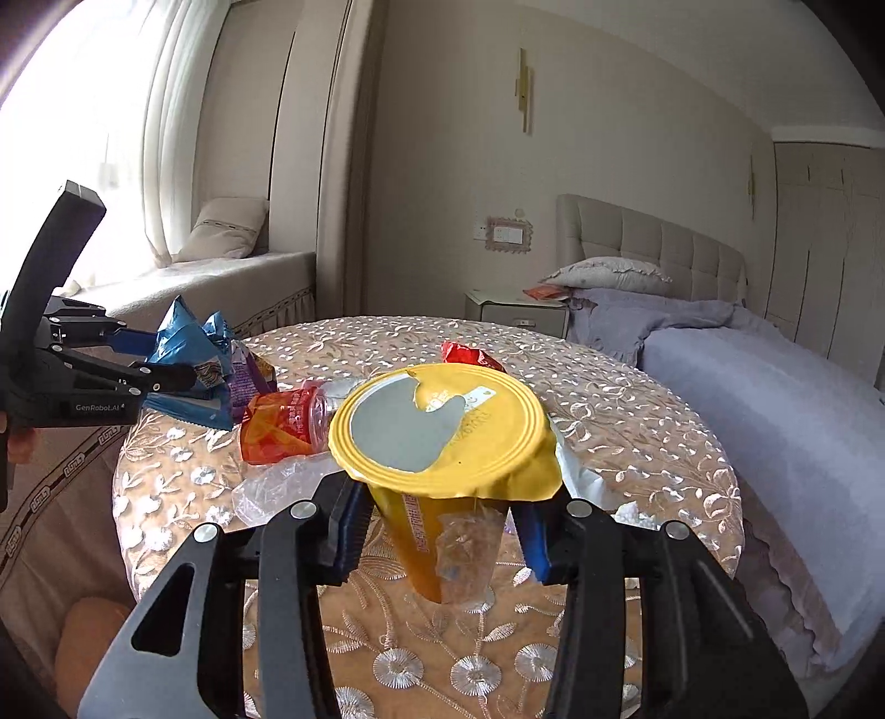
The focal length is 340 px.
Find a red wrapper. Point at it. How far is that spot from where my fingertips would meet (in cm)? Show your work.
Where the fingertips would meet: pixel (443, 457), depth ≈ 12.9 cm
Red wrapper: pixel (453, 353), depth ≈ 38.3 cm
Forward = object depth − fingertip depth = 38.3 − 12.9 = 25.4 cm
Right of the fingertips ≈ 1.3 cm
Down from the fingertips ≈ -4.8 cm
Distance = √(forward² + right² + down²) = √(25.4² + 1.3² + (-4.8)²) = 25.9 cm
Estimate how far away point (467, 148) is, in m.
1.604
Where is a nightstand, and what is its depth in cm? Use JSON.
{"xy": [487, 305], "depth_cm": 158.1}
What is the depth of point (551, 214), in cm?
177.4
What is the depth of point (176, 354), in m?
0.172
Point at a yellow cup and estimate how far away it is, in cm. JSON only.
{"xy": [443, 515], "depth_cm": 7.3}
